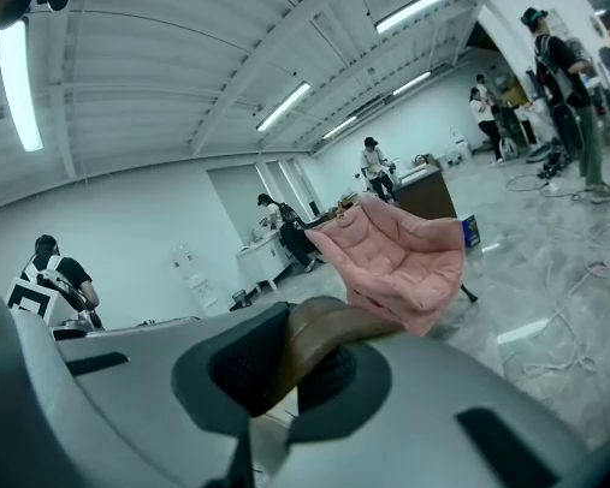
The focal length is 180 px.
Question: Could you estimate how far point (404, 93) is from the camera? Measure in metres. Leave out the unit.
Answer: 3.44

Question: Camera-wise, point (143, 299) or point (403, 301), which is closer?
Answer: point (403, 301)

Question: Depth of point (324, 141) minus depth of point (289, 257)? Measure in metres. Leave out the unit.
Answer: 1.22

